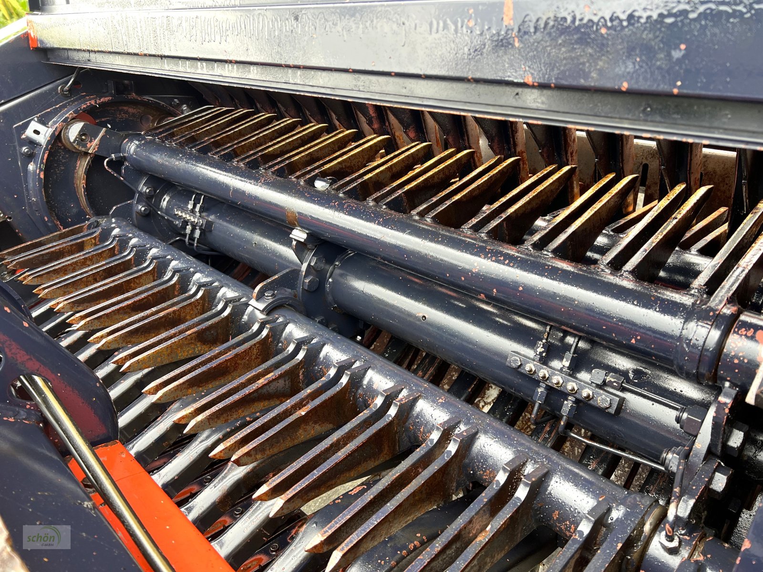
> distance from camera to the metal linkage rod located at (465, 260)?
137cm
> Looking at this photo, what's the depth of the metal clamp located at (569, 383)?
133cm
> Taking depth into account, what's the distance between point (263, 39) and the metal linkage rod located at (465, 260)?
46cm
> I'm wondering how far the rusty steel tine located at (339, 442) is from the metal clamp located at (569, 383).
32cm
